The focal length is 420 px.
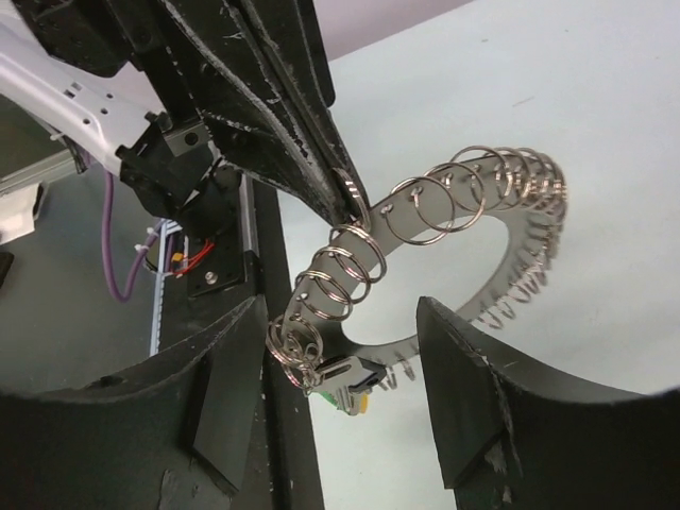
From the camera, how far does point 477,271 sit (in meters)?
0.396

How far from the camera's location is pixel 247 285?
0.462 meters

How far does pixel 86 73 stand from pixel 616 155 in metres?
0.521

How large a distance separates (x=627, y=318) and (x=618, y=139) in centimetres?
20.0

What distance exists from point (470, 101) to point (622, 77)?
0.165 meters

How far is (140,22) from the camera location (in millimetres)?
149

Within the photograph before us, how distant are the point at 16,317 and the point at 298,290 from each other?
611 mm

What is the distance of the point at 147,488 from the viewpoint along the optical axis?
6.5 centimetres

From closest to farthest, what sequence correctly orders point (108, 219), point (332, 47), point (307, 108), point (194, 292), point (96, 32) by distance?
point (307, 108)
point (96, 32)
point (108, 219)
point (194, 292)
point (332, 47)

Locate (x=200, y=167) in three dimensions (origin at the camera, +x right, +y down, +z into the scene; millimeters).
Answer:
(-150, -94, 431)

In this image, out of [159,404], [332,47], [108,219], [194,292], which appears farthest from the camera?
[332,47]

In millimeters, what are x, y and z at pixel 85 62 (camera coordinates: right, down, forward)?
(-160, -121, 254)

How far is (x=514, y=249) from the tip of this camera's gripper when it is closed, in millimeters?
76

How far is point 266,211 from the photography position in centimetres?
52.9

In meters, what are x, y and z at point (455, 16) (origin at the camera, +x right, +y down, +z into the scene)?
(0.163, -0.357, 0.608)

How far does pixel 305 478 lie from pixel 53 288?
461mm

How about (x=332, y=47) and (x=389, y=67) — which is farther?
(x=332, y=47)

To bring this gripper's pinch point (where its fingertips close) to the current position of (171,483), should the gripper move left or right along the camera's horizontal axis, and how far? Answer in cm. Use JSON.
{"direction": "left", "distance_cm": 2.9}

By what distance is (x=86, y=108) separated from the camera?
37.6cm

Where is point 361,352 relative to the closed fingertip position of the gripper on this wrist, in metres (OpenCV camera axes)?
(0.008, 0.020, 0.013)

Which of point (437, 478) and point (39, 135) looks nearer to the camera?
point (437, 478)

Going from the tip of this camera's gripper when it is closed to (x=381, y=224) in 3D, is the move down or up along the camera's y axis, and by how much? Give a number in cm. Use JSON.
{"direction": "up", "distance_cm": 2.8}

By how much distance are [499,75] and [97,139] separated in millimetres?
462

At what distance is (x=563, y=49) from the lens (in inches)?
20.09

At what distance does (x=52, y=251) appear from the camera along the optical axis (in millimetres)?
621

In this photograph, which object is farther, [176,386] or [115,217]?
[115,217]

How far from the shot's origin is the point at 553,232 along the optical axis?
15.9 cm
